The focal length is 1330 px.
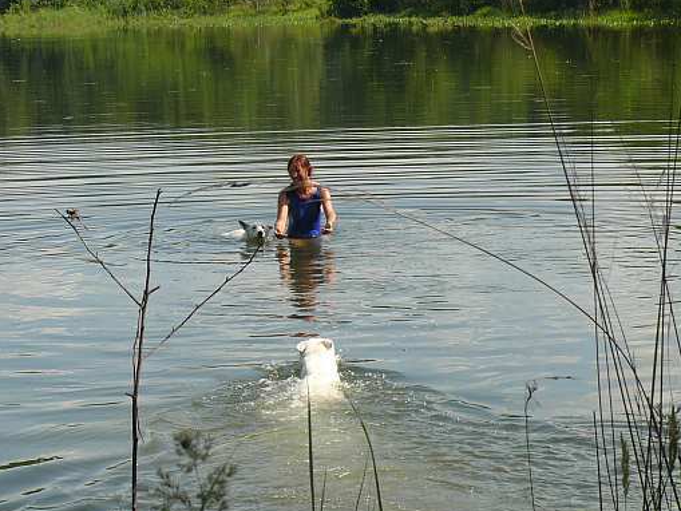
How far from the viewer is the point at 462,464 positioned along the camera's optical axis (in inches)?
253

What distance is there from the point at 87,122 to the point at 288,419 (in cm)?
1861

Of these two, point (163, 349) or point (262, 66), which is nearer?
point (163, 349)

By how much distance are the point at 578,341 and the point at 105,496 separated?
3.90 meters

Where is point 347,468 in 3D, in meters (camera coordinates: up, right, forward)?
(-1.02, 0.03, 6.34)

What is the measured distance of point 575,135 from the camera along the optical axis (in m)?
19.8

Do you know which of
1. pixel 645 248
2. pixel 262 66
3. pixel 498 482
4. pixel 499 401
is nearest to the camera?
pixel 498 482

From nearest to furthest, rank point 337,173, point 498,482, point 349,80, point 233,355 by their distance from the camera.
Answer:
point 498,482 < point 233,355 < point 337,173 < point 349,80

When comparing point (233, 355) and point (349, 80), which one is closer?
point (233, 355)

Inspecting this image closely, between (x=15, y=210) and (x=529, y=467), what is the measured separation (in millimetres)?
10459

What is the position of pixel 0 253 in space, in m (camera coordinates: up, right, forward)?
(0.02, -3.25, 12.83)

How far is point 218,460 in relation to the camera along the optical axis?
658 cm

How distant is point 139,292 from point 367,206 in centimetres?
439

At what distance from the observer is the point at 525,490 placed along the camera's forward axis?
19.9ft

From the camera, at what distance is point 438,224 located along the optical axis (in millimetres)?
13371

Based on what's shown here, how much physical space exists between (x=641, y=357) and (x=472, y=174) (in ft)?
26.3

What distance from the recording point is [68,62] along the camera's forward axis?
4576 centimetres

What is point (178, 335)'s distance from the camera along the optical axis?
386 inches

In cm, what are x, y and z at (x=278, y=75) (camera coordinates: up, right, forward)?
(480, -164, 3555)

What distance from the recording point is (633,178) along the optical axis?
15.6 meters

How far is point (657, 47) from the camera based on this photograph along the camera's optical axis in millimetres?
39944

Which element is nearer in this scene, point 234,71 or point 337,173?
point 337,173

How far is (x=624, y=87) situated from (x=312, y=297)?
58.9 feet
